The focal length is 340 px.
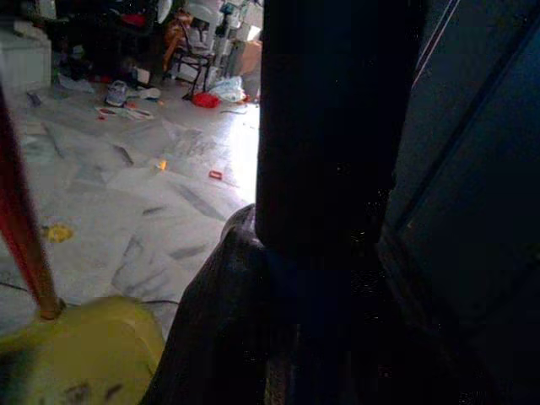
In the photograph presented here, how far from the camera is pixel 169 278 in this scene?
1.109 meters

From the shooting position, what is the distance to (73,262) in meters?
1.034

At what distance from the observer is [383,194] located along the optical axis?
0.063m

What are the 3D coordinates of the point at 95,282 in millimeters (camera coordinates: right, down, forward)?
(-509, 245, 1000)

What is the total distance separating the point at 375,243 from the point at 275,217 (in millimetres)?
20

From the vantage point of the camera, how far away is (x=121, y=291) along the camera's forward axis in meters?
1.004

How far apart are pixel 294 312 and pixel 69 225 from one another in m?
1.291

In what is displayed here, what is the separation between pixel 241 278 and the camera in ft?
0.199

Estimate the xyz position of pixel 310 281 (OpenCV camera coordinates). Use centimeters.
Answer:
(0.8, 1.5, 6.4)

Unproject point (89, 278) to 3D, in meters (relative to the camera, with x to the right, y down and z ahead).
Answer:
(-0.530, 0.235, 1.000)

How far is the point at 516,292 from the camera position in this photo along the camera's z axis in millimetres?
335

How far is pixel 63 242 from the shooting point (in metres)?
1.089

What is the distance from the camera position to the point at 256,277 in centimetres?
6.2

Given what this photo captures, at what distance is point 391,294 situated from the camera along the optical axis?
0.061 meters

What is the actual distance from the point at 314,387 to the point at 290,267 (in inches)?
1.08

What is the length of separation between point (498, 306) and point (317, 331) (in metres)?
0.370
